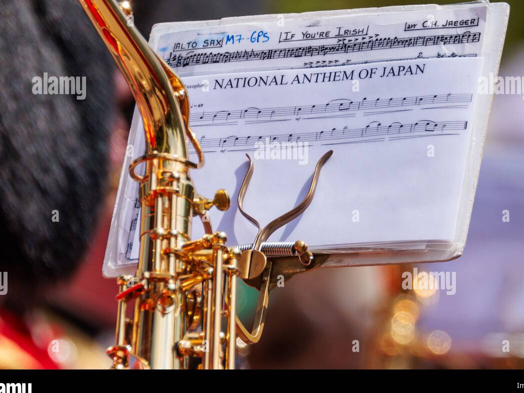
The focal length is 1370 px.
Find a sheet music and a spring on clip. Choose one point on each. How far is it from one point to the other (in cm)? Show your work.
Sheet music: at (328, 119), depth ~ 69.4 cm
Spring on clip: at (272, 249), depth ~ 67.0 cm
Difference in the image plane ~ 7.0 cm
Depth difference = 69.4 - 67.0 = 2.4 cm
Straight-line distance = sqrt(difference in the image plane**2 + depth difference**2) = sqrt(7.0**2 + 2.4**2) = 7.4 cm
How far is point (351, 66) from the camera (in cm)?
70.0
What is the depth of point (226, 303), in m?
0.67
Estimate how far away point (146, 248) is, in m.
0.67
